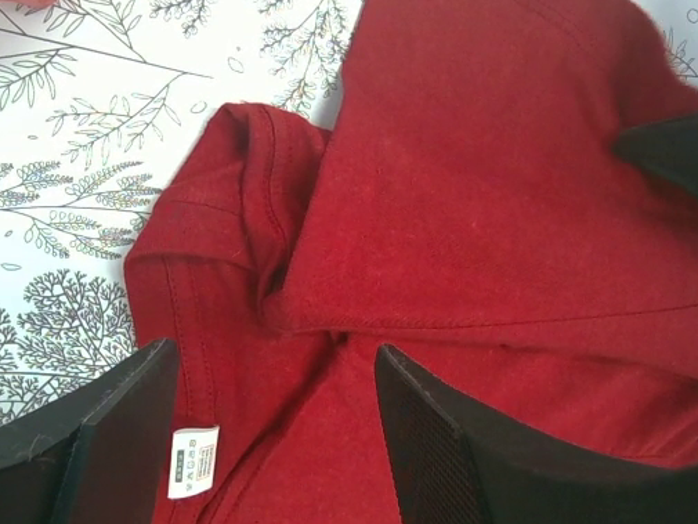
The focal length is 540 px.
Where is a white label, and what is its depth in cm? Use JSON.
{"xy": [194, 451], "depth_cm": 20.5}
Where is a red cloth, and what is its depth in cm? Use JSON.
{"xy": [467, 228], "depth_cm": 21.2}
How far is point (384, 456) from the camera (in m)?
0.23
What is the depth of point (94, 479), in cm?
8.7
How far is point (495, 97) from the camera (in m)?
0.22
